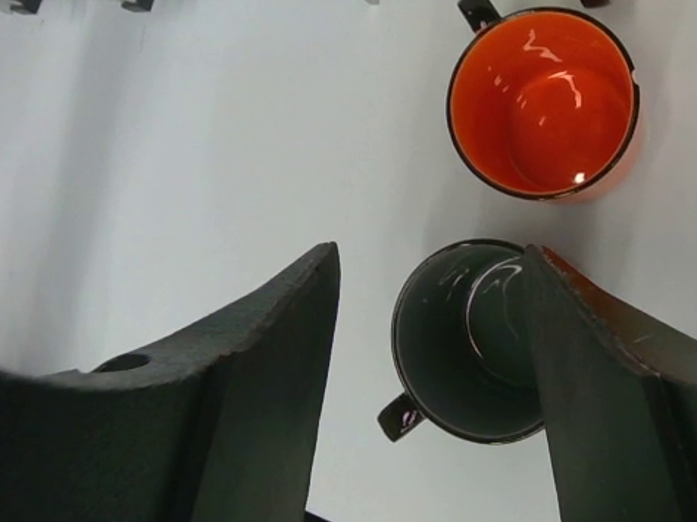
Dragging the dark grey mug to the left in the image: away from the centre or toward the centre?

toward the centre

Compared with the orange cup, does the dark grey mug have more room between it and the photo's bottom edge?

no

Which side of the orange cup is its far side from the gripper, right or left, as the camera sees it?

right

If the robot shifts sideways to the camera's left, does it go away from or toward the orange cup?

away from

